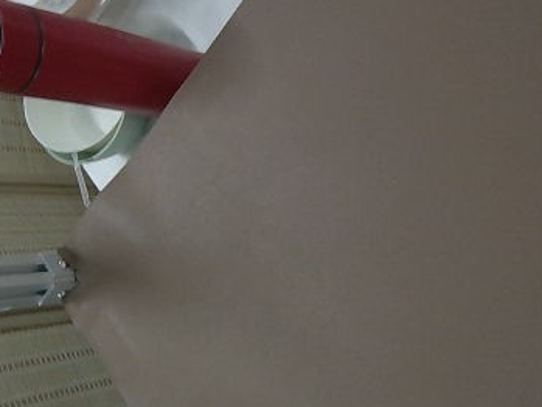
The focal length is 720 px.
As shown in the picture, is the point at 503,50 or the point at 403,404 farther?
the point at 403,404

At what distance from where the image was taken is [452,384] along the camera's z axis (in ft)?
1.357

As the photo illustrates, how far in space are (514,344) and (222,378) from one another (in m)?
0.212

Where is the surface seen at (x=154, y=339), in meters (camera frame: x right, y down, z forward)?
(-0.087, 0.102, 0.552)

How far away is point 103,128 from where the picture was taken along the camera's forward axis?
68.7 cm

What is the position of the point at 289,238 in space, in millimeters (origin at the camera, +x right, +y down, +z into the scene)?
(13, 23, 483)

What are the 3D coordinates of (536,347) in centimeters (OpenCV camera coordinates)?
(14.5, 7.9, 38.6)

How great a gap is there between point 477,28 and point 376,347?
0.200 m

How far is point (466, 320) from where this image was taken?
1.343 ft

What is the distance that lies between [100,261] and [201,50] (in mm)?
211

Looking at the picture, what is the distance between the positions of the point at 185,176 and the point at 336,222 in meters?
0.133

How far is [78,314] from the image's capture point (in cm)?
60.2

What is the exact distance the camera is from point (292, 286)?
48.0 centimetres

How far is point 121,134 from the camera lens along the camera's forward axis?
65.0 cm

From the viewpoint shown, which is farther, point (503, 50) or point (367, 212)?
point (367, 212)

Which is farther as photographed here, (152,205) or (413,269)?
(152,205)

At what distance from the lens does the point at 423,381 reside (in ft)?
1.394

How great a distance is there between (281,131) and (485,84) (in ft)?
0.467

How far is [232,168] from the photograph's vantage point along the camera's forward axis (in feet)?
1.679

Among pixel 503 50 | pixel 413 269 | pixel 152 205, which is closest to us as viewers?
pixel 503 50

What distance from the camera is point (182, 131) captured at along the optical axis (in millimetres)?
540

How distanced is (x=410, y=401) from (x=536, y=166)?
15.8 cm

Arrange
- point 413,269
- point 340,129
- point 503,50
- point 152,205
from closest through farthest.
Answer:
1. point 503,50
2. point 413,269
3. point 340,129
4. point 152,205
